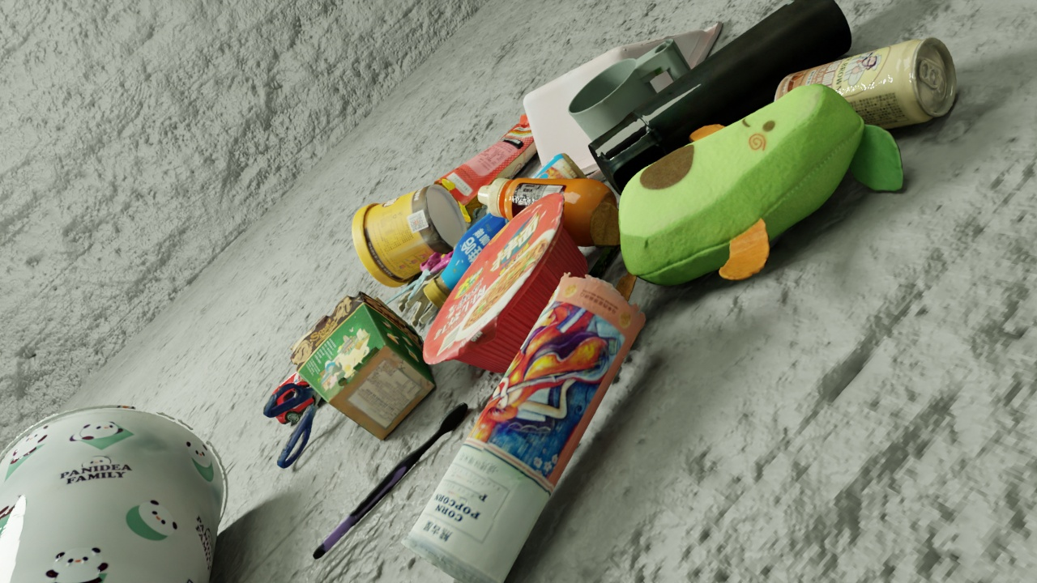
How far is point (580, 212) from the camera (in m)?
0.72
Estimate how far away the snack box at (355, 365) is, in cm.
75.9
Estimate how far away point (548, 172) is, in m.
0.79
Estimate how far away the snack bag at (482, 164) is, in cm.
106.8
